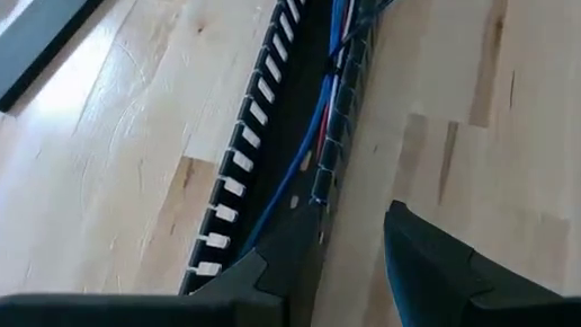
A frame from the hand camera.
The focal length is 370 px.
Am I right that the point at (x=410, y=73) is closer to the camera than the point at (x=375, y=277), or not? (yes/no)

No.

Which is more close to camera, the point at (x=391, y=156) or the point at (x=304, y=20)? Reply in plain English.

The nearer to the camera, of the point at (x=391, y=156) and the point at (x=304, y=20), is the point at (x=391, y=156).

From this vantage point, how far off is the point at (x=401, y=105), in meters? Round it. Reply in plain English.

The point at (x=401, y=105) sits 0.22m from the camera.

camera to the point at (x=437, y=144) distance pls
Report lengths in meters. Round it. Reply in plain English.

Relative to the camera, the point at (x=437, y=144) sits at a depth of 0.21m.

